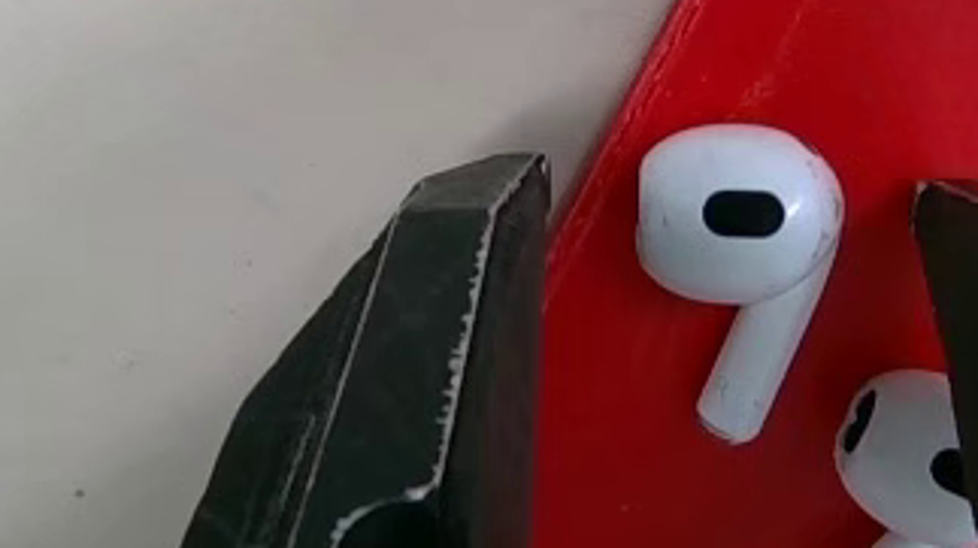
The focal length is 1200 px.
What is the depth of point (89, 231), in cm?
10.7
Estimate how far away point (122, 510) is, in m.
0.114
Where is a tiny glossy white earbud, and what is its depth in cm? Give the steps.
Pixel: (737, 198)
Opposite edges: (661, 283), (822, 283)
Size in the image = 822 - 661 = 161 px
True size ~ 1.4 cm
Depth = focal length * true size / size in the image = 1200 * 1.4 / 161 = 10.4 cm
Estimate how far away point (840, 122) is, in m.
0.109
